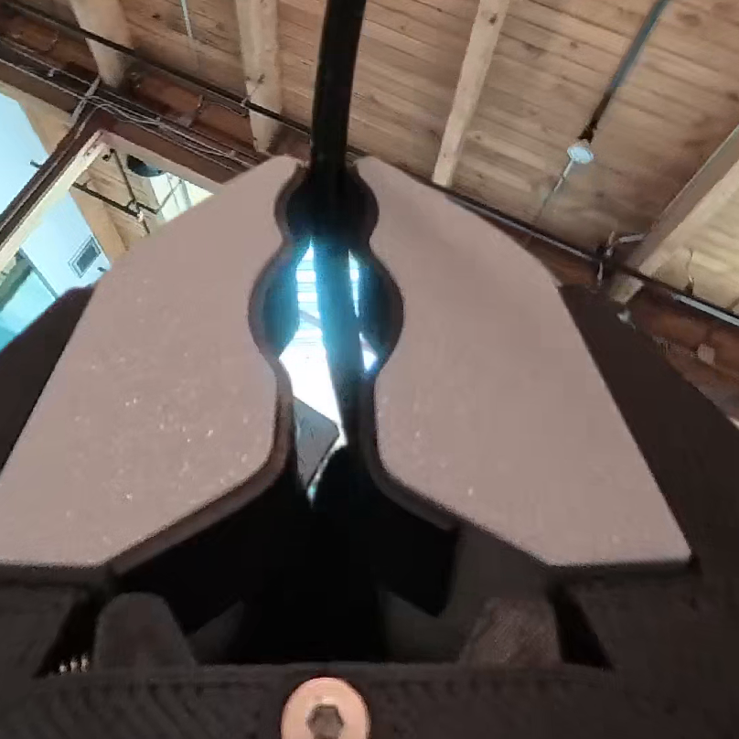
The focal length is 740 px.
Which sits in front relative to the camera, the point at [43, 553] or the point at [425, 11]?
the point at [43, 553]
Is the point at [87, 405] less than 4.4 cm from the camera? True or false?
false
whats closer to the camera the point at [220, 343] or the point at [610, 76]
the point at [220, 343]
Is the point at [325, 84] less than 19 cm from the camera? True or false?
true
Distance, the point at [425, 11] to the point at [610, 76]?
~93.5 cm
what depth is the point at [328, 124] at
~11.9 cm
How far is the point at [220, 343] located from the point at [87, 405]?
~1.6 cm
